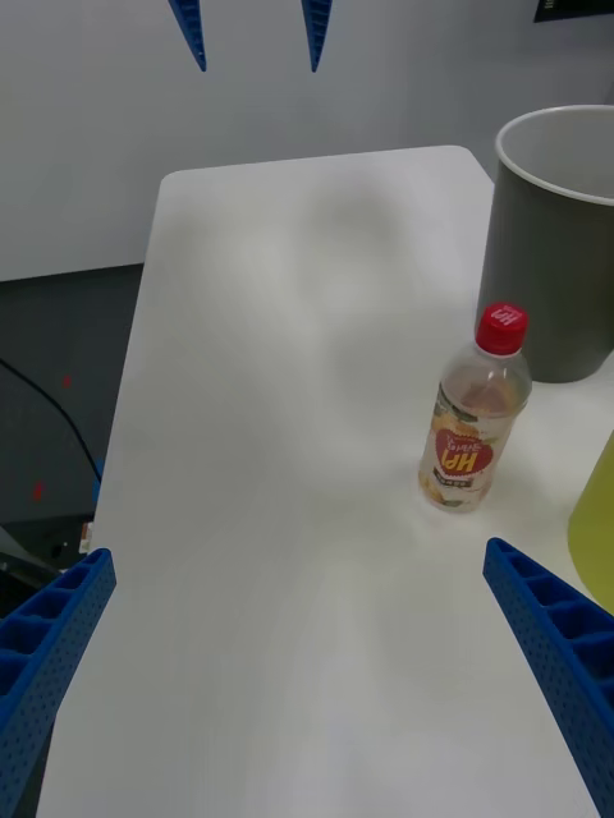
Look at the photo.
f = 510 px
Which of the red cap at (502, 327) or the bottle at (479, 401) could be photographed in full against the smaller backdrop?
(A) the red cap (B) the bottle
A
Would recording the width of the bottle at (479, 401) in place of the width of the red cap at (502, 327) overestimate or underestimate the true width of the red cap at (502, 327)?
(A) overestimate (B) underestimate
A
